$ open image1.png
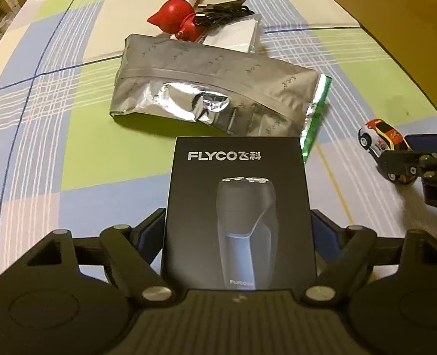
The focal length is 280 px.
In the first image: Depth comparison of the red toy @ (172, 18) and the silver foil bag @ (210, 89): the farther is the red toy.
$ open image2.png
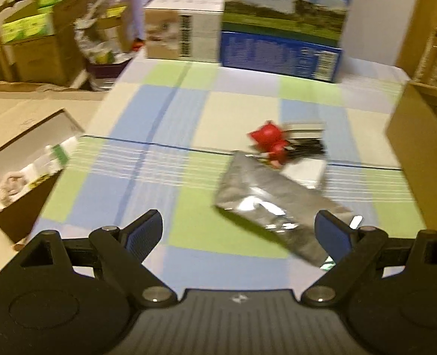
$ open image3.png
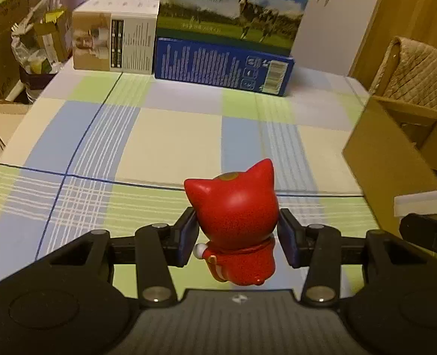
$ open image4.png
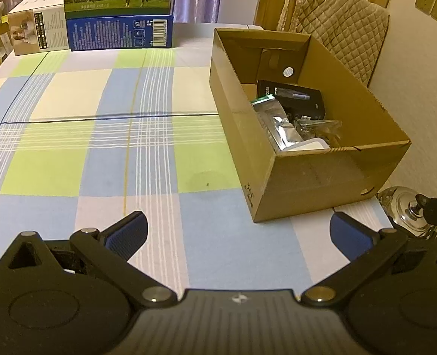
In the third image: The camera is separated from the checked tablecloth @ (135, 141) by 40.1 cm.
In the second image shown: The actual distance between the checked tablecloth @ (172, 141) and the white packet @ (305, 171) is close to 21.1 cm.
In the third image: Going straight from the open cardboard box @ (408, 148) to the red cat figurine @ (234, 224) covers 29.7 cm.
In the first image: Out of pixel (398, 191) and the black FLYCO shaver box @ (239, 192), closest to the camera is the black FLYCO shaver box @ (239, 192).
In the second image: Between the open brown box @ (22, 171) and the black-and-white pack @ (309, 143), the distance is 77.5 cm.
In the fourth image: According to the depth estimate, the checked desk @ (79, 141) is 42.0 cm from the camera.
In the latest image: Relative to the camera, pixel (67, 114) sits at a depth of 45.6 cm.
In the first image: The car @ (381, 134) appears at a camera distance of 19.0 cm.
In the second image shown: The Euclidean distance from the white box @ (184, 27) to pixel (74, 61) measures 79.4 cm.
